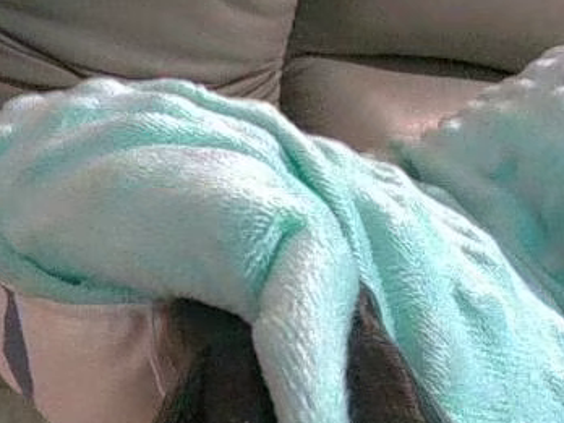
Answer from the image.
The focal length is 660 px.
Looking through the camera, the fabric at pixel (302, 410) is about 62 millimeters away.
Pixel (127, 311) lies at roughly 102 millimeters from the camera.
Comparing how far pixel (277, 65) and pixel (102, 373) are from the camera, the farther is pixel (277, 65).
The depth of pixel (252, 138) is 118 millimeters.
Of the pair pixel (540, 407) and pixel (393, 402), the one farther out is pixel (540, 407).
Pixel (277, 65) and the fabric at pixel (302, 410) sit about 944 millimeters from each other.
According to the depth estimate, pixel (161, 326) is 95 millimeters from the camera.
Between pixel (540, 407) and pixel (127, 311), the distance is 69 millimeters.
